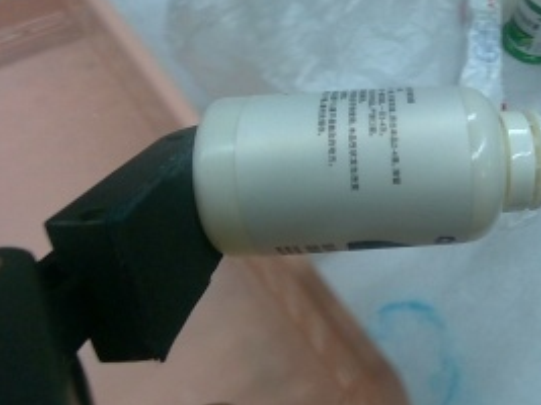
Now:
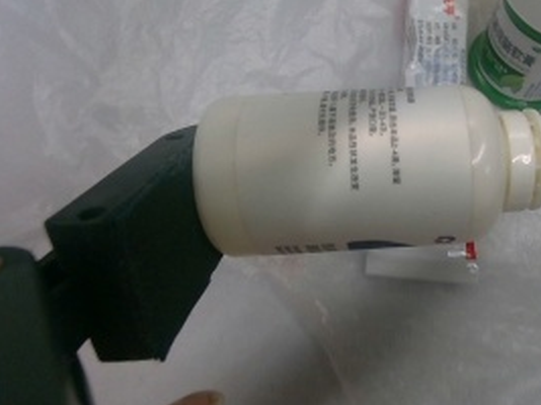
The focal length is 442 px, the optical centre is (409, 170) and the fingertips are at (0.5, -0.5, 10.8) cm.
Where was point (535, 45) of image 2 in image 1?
[539, 16]
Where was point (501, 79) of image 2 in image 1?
[521, 41]
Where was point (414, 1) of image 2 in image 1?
out of view
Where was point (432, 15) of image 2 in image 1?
[481, 7]
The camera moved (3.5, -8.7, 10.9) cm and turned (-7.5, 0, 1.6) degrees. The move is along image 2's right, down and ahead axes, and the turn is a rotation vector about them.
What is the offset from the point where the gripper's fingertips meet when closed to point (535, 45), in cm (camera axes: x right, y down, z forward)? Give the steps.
Match in image 1: (539, 16)
Lens distortion: small
Without the rotation = (539, 16) rotated by (7.5, 0, -1.6) degrees = (541, -56)
Disparity in y = -56 − 45 = -101 px
Pixels from centre = -56 − 170 = -226 px
Depth = (focal length × move down − pixels from centre × move ahead) / disparity = (442 × (-8.7) − (-226) × 10.9) / (-101) = (-3845.4 − (-2463.4)) / (-101) = -1382 / (-101) = 13.7 cm
Right of the camera = (x − centre x) × depth / focal length = (535 − 409) × 13.7 / 442 = 3.9 cm
Down from the camera = (y − centre y) × depth / focal length = (45 − 170) × 13.7 / 442 = -3.9 cm
From the fingertips = (right, down, depth) − fingertips = (3.9, -3.9, 13.7) − (0.5, -0.5, 10.8) = (3.4, -3.4, 2.9) cm
Is that point where the fingertips would close? no
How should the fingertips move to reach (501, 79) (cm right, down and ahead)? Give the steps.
Match in image 1: (521, 41)
Lens distortion: small
Without the rotation = (521, 41) rotated by (7.5, 0, -1.6) degrees = (522, -28)
Disparity in y = -28 − 79 = -107 px
Pixels from centre = -28 − 170 = -198 px
Depth = (focal length × move down − pixels from centre × move ahead) / disparity = (442 × (-8.7) − (-198) × 10.9) / (-107) = (-3845.4 − (-2158.2)) / (-107) = -1687.2 / (-107) = 15.8 cm
Right of the camera = (x − centre x) × depth / focal length = (501 − 409) × 15.8 / 442 = 3.3 cm
Down from the camera = (y − centre y) × depth / focal length = (79 − 170) × 15.8 / 442 = -3.3 cm
From the fingertips = (right, down, depth) − fingertips = (3.3, -3.3, 15.8) − (0.5, -0.5, 10.8) = (2.8, -2.8, 5.0) cm
Is that point where the fingertips would close? no
